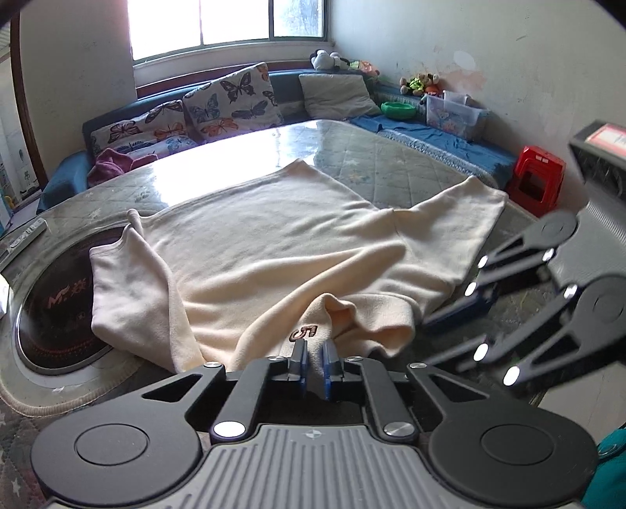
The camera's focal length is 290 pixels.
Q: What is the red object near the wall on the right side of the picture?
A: It is a red plastic stool.
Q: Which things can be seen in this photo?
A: In view are a cream-coloured garment on a table, black gripper jaws, a sofa with cushions, stuffed toys, a clear plastic bin, a green bowl-like object, a red stool and a window.
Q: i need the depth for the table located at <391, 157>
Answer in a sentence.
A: In camera coordinates, the table located at <391, 157> has a depth of 49.0 centimeters.
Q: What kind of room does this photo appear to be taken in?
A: A living room
